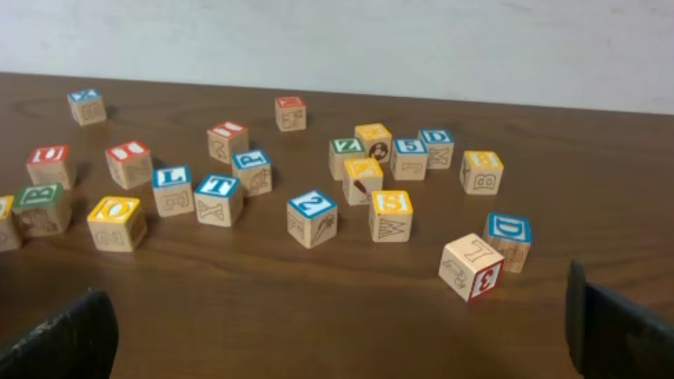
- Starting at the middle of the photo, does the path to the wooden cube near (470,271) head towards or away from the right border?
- towards
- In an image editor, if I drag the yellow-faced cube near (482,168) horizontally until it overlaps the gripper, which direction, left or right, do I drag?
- left
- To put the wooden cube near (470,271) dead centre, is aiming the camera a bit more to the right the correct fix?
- yes
